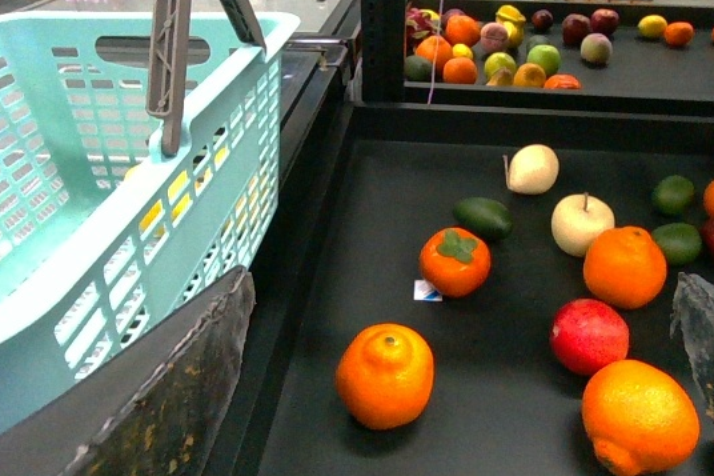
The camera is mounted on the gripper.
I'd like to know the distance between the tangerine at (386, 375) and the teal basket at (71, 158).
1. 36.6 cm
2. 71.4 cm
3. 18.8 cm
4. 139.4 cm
1
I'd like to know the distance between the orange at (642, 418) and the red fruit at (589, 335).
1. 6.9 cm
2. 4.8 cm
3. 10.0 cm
3
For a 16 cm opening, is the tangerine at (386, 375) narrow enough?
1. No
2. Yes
2
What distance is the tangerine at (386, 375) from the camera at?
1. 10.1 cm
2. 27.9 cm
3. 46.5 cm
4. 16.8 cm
3
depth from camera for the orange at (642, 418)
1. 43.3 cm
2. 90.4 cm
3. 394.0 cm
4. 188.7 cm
1
